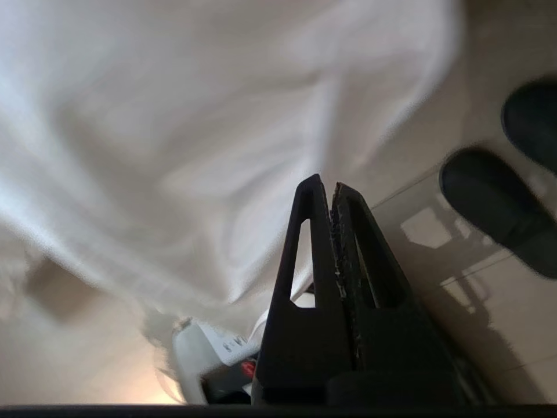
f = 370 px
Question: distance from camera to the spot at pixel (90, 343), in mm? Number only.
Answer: 1272

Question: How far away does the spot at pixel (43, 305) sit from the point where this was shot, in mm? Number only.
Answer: 1319

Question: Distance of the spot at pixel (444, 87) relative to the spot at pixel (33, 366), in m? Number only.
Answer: 1.681

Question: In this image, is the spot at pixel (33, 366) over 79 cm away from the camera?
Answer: Yes

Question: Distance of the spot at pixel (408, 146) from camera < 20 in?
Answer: No

